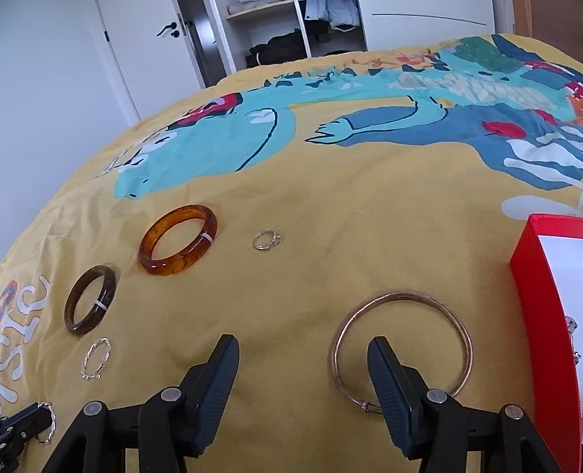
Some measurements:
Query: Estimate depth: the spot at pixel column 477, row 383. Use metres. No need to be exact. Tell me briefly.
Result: Estimated at 0.09 metres.
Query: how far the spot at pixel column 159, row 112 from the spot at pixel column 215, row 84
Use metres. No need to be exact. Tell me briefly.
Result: I get 0.81 metres.
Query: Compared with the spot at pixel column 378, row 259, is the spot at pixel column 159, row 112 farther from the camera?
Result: Yes
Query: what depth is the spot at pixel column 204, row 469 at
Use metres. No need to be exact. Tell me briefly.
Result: The spot at pixel column 204, row 469 sits about 0.09 metres away.
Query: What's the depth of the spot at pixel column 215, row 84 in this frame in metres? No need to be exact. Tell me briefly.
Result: I'd estimate 1.58 metres.
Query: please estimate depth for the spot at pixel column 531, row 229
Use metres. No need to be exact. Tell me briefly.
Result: Around 0.10 metres.
